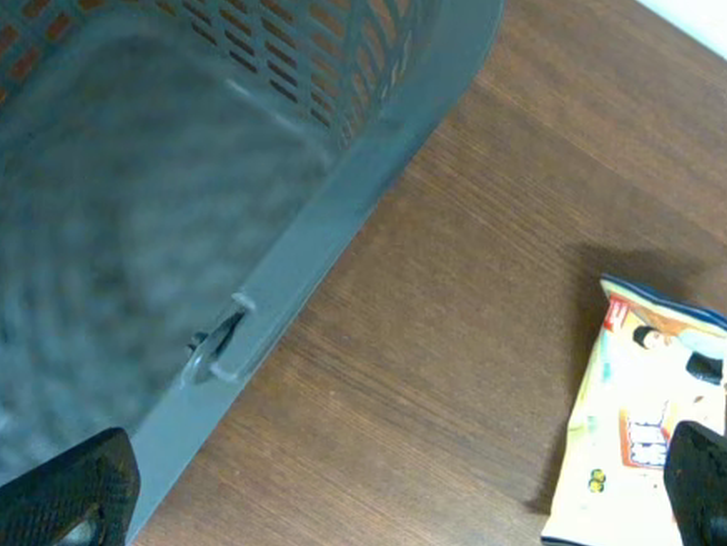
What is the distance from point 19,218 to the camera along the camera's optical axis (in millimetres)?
396

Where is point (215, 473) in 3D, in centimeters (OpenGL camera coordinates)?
(-10.9, -14.9, -41.4)

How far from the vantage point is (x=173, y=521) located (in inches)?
16.14

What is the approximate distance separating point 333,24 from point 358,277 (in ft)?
0.640

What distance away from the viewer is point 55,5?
36.9 cm

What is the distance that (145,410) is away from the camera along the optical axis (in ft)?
1.272

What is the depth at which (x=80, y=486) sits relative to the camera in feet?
0.275

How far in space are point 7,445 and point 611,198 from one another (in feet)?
1.603

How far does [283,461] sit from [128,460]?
1.105 feet

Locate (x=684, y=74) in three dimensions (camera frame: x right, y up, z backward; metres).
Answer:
(0.286, 0.177, -0.453)

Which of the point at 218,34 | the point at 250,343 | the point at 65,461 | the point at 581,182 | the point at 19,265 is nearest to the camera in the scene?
the point at 65,461

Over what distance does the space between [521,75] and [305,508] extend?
0.392 meters

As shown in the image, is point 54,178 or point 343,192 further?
point 54,178

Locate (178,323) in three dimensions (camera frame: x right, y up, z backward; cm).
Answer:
(-13.0, -3.6, -39.4)

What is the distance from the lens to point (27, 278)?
394 millimetres

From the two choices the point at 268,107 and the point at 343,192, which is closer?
the point at 343,192

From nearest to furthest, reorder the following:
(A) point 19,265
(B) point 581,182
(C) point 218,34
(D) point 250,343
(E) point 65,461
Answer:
(E) point 65,461
(D) point 250,343
(C) point 218,34
(A) point 19,265
(B) point 581,182

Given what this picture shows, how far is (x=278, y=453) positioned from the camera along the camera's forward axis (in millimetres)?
416

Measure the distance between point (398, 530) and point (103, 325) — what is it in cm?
26.3

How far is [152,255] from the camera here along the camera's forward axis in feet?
1.302

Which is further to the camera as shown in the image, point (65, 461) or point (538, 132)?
point (538, 132)

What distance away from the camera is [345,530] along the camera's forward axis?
1.350ft

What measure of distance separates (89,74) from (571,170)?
0.381m
